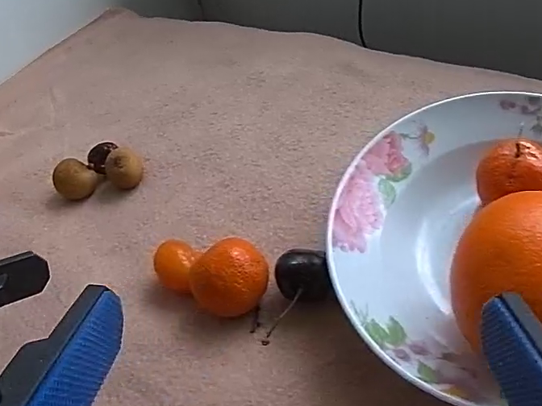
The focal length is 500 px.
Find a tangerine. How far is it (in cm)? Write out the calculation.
Position in the image: (228, 278)
Edges: (203, 252), (257, 306)
Size in the image = √((257 − 203)² + (306 − 252)²) = 76 px
True size ≈ 3.4 cm
Distance = focal length × true size ÷ size in the image = 500 × 3.4 ÷ 76 = 22.4 cm
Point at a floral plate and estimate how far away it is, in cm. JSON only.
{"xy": [403, 205], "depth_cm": 23.9}
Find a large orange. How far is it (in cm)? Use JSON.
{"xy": [537, 246], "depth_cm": 14.5}
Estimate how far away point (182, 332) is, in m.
0.222
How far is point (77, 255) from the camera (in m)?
0.270
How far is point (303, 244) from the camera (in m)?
0.252
